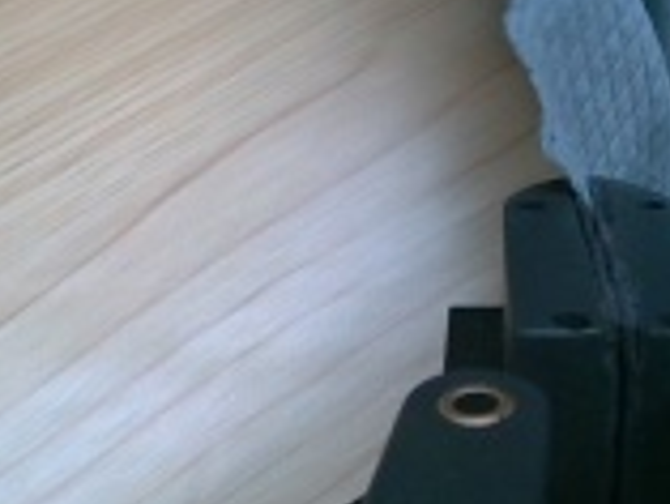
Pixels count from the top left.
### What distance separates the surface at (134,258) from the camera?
Approximately 14.2 cm.

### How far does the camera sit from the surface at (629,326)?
Approximately 7.9 cm.

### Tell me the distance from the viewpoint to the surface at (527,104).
Approximately 14.9 cm.

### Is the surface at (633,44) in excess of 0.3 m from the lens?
No.

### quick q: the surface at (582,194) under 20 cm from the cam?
Yes.

